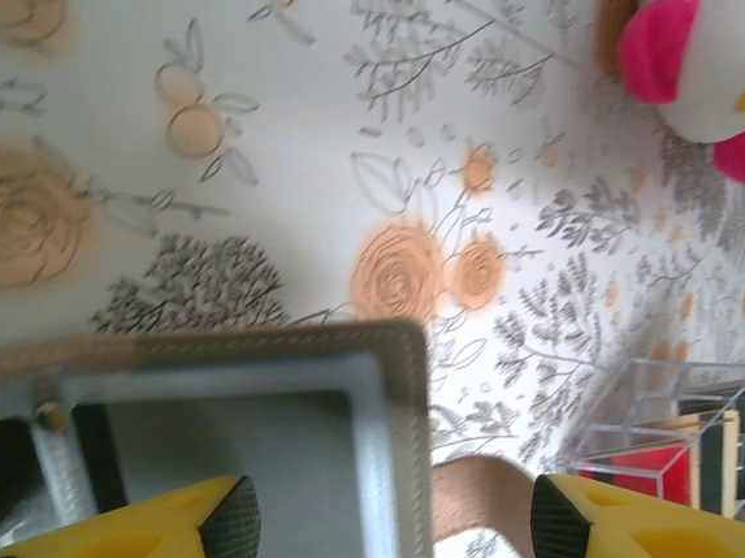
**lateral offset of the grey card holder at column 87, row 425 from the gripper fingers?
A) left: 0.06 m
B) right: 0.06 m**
A

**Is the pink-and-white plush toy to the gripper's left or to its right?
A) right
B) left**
A

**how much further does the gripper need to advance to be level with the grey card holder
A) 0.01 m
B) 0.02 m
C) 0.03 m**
A

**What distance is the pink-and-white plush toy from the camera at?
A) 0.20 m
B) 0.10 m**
A

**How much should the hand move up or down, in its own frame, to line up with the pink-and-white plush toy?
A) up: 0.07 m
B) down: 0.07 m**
A

